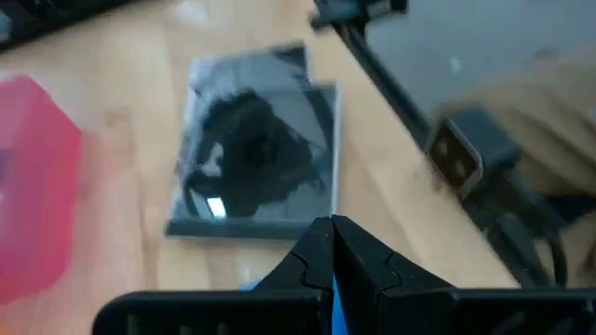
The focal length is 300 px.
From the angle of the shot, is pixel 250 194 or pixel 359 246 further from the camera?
pixel 250 194

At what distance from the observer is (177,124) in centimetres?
29.3

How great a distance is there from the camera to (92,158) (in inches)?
11.43

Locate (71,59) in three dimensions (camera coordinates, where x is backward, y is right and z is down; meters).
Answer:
(-0.384, -0.295, -0.143)

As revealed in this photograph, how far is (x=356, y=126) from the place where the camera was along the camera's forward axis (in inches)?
10.00

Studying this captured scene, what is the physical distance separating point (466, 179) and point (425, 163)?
0.143ft

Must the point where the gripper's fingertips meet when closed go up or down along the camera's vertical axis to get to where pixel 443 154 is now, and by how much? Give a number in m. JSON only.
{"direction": "up", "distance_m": 0.029}

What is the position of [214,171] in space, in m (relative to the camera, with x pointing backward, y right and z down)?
(-0.240, -0.068, 0.001)

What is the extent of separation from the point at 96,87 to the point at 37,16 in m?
0.183

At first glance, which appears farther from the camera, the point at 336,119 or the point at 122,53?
the point at 122,53

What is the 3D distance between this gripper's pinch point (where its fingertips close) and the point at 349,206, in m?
0.114

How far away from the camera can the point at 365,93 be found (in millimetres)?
270

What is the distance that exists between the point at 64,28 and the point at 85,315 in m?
0.411

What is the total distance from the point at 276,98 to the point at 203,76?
0.090 m

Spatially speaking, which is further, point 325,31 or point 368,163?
point 325,31

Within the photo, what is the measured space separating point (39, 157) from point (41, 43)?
0.868ft

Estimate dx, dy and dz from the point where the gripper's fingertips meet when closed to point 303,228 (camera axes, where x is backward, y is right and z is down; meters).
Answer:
(-0.093, -0.008, 0.020)

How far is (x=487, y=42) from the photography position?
4.115ft

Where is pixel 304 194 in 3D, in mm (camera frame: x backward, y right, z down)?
(-215, 3, 18)

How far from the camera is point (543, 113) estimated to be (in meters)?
0.471

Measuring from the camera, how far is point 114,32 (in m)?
0.398

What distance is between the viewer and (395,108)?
0.256 metres

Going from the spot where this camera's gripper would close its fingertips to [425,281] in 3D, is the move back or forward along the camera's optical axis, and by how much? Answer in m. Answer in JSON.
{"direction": "back", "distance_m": 0.049}

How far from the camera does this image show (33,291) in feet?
0.758

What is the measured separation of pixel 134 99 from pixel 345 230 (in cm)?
31.7

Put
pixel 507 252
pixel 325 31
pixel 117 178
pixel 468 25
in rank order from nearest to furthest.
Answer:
pixel 507 252
pixel 117 178
pixel 325 31
pixel 468 25

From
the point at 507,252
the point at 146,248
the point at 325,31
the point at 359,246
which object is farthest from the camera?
the point at 325,31
